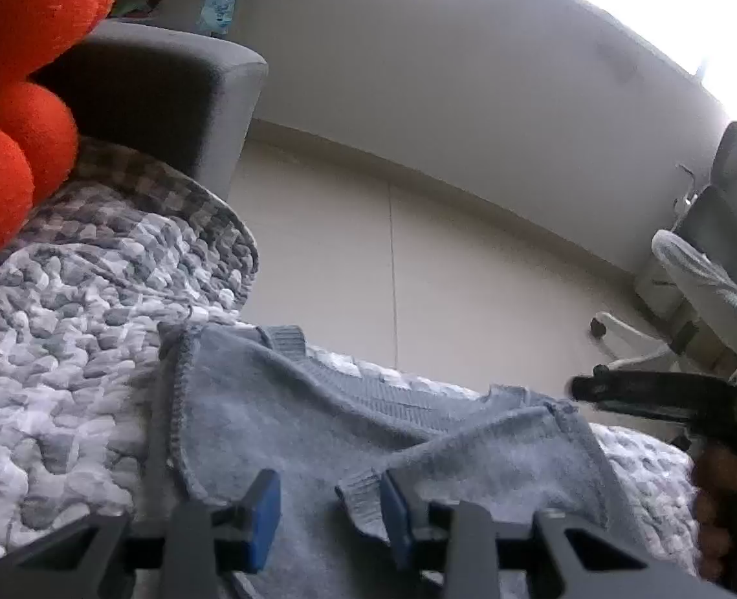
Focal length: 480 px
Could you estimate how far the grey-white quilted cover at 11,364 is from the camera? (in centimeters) Estimated at 20.4 centimeters.
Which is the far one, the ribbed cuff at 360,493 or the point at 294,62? The point at 294,62 lies farther out.
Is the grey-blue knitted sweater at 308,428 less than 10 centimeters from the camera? No
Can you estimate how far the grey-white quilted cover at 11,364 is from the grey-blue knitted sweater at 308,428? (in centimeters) approx 16.4 centimeters
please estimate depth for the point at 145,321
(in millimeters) Approximately 272 millimeters.
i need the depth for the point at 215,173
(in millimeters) About 487 millimeters from the camera.
